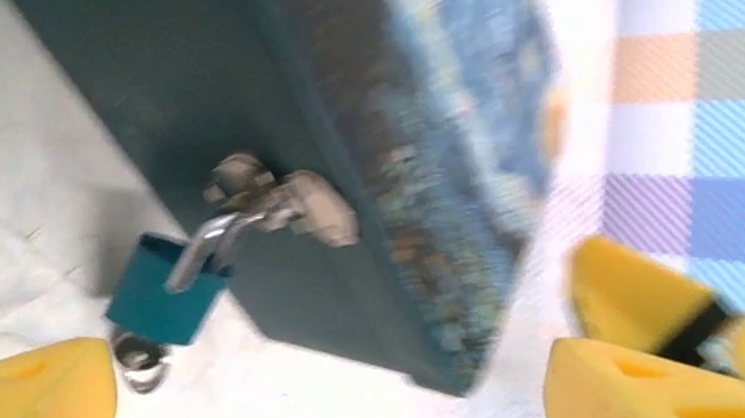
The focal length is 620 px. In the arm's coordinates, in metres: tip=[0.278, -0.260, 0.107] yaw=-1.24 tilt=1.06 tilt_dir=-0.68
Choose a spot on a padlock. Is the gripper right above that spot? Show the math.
Padlock: pixel (167, 290)
Spot straight below the gripper: (9, 299)
Offset right in the image ≈ 0.024 m
Offset up in the image ≈ 0.000 m
Image right, in the arm's axes = (cos(yaw), sin(yaw)) = (cos(-1.24), sin(-1.24)) = (0.325, -0.946)
Image up, in the arm's axes = (-sin(yaw), cos(yaw)) = (0.946, 0.325)
Move = offset right × image right + offset up × image up = 0.024 × (0.325, -0.946) + 0.000 × (0.946, 0.325) = (0.008, -0.023) m
Goal = tip + move = (0.278, -0.260) + (0.008, -0.023) = (0.286, -0.283) m
Length of the move = √(0.008² + (-0.023)²) = 0.024 m
Lined up (within 0.02 m)? 0.024 ≥ 0.02, so no
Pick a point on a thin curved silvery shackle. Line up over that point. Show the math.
Thin curved silvery shackle: pixel (200, 242)
Spot straight below the gripper: (9, 299)
Offset right in the image ≈ 0.023 m
Offset up in the image ≈ 0.013 m
Image right, in the arm's axes = (cos(yaw), sin(yaw)) = (cos(-1.24), sin(-1.24)) = (0.325, -0.946)
Image up, in the arm's axes = (-sin(yaw), cos(yaw)) = (0.946, 0.325)
Move = offset right × image right + offset up × image up = 0.023 × (0.325, -0.946) + 0.013 × (0.946, 0.325) = (0.020, -0.018) m
Goal = tip + move = (0.278, -0.260) + (0.020, -0.018) = (0.298, -0.278) m
Length of the move = √(0.020² + (-0.018)²) = 0.027 m
Lined up to begin with (within 0.02 m)? 0.027 ≥ 0.02, so no
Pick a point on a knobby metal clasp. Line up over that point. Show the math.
Knobby metal clasp: pixel (285, 203)
Spot straight below the gripper: (9, 299)
Offset right in the image ≈ 0.029 m
Offset up in the image ≈ 0.023 m
Image right, in the arm's axes = (cos(yaw), sin(yaw)) = (cos(-1.24), sin(-1.24)) = (0.325, -0.946)
Image up, in the arm's axes = (-sin(yaw), cos(yaw)) = (0.946, 0.325)
Move = offset right × image right + offset up × image up = 0.029 × (0.325, -0.946) + 0.023 × (0.946, 0.325) = (0.031, -0.020) m
Goal = tip + move = (0.278, -0.260) + (0.031, -0.020) = (0.309, -0.280) m
Length of the move = √(0.031² + (-0.020)²) = 0.037 m
Lined up to begin with (within 0.02 m)? 0.037 ≥ 0.02, so no
